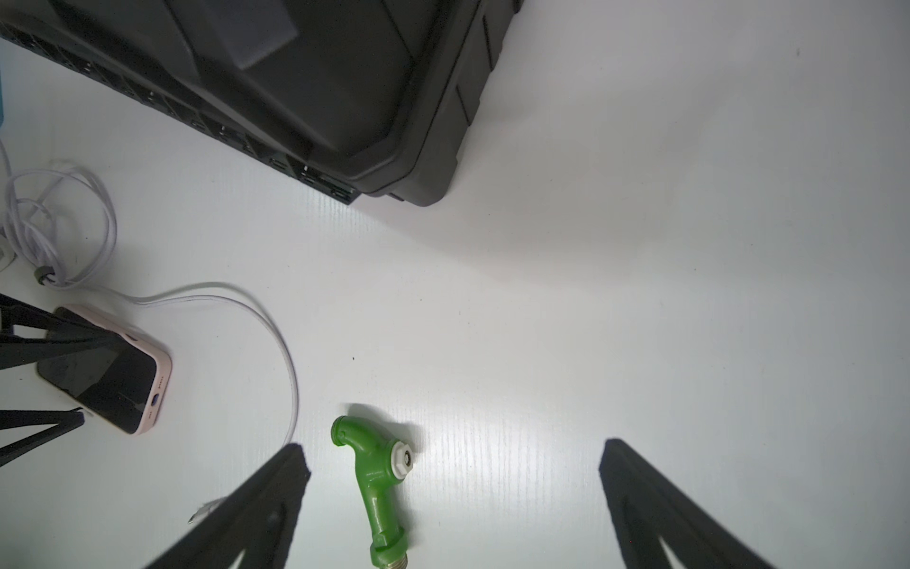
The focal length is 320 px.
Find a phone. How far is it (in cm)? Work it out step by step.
Pixel: (115, 378)
Endpoints: (82, 405), (126, 329)
Apparent size = sqrt((126 - 82)^2 + (405 - 329)^2) = 88 px
Real size ≈ 8.6 cm
Depth = focal length * real size / apparent size = 320 * 8.6 / 88 = 31.3 cm
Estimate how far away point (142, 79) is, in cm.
15.0
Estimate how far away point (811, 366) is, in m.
0.195
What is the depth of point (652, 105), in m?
0.221
